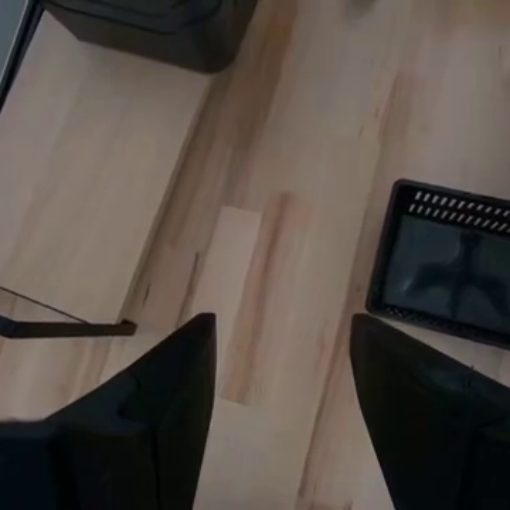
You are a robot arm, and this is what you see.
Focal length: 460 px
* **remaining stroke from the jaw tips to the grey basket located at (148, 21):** 30 cm.
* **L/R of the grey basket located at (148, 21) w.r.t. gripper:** Left.
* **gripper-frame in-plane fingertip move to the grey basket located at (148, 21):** Left 9 cm; up 11 cm.
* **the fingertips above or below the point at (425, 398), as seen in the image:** Above.
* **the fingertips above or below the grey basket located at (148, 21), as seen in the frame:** Below.
